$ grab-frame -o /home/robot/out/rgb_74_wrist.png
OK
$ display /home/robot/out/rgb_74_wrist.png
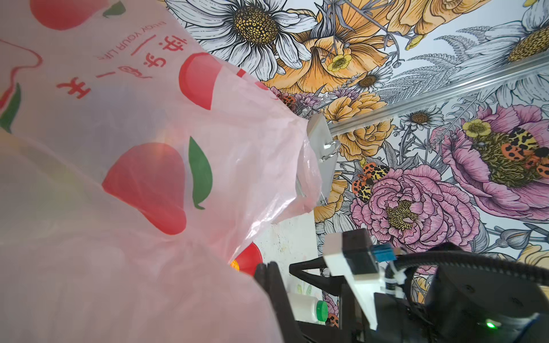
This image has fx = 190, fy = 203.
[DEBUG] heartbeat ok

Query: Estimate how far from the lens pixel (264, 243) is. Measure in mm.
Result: 502 millimetres
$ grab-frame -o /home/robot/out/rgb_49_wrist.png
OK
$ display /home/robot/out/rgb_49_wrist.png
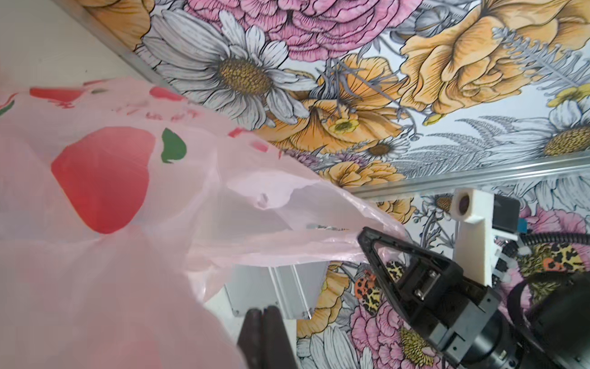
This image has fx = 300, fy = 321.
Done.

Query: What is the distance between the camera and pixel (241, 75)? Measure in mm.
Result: 535 millimetres
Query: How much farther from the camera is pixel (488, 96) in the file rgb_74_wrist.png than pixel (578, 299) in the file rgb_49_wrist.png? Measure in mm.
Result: 333 millimetres
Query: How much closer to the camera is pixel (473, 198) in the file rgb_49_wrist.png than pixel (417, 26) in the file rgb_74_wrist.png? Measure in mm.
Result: 152 millimetres
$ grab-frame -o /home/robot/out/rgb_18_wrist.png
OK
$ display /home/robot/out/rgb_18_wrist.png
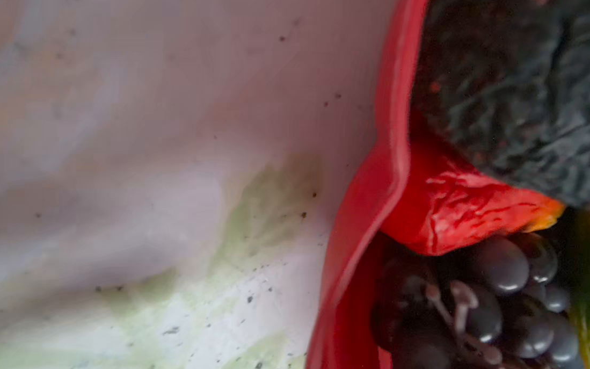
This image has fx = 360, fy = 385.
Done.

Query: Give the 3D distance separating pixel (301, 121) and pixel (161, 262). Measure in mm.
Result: 55 millimetres
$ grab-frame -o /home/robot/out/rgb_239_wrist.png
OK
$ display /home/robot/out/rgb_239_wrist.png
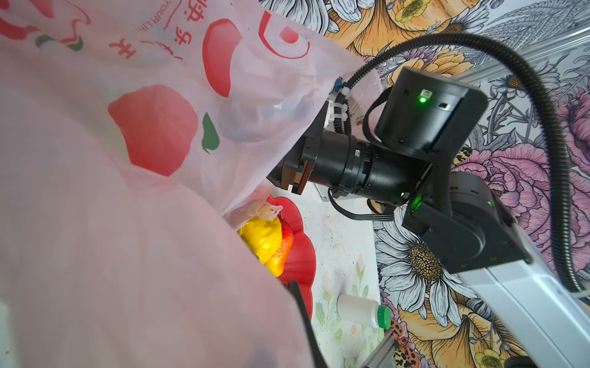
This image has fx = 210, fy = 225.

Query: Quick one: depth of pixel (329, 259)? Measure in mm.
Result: 498 millimetres
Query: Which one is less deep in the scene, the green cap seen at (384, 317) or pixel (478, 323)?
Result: the green cap seen at (384, 317)
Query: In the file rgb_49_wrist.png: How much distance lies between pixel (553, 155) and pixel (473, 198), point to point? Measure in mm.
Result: 684 millimetres
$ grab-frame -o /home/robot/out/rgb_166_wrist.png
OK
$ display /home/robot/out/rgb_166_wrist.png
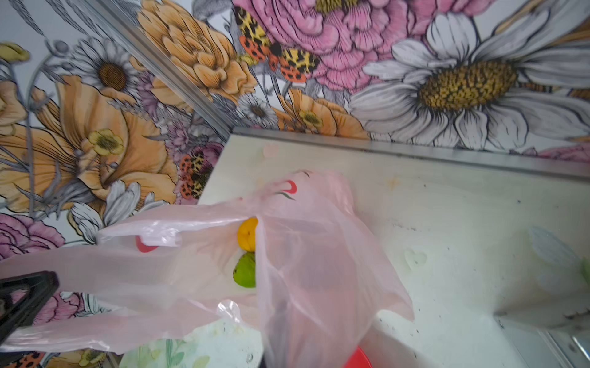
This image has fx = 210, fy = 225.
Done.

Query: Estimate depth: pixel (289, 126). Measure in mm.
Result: 581 millimetres
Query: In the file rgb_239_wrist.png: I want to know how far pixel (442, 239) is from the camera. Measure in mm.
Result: 187 millimetres
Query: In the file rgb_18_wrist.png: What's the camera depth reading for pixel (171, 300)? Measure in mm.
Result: 111 millimetres
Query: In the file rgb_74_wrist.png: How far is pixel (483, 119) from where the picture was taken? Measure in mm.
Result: 611 millimetres
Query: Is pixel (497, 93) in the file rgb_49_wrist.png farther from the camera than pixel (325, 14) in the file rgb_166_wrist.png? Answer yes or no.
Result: yes
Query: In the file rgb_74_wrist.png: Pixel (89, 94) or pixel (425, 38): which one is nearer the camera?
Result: pixel (89, 94)
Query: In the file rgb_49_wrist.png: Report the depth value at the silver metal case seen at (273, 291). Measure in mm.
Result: 566 millimetres
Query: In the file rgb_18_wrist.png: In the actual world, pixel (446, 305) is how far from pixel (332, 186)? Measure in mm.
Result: 52 millimetres
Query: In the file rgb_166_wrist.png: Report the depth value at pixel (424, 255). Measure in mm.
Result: 344 millimetres
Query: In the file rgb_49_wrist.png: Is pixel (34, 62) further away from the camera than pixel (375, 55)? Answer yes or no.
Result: no
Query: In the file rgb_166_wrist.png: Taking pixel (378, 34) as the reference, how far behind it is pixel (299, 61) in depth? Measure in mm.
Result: 94 millimetres
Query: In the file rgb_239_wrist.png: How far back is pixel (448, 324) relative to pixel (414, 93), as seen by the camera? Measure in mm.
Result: 451 millimetres
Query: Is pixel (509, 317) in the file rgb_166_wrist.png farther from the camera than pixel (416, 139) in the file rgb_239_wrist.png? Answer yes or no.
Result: yes
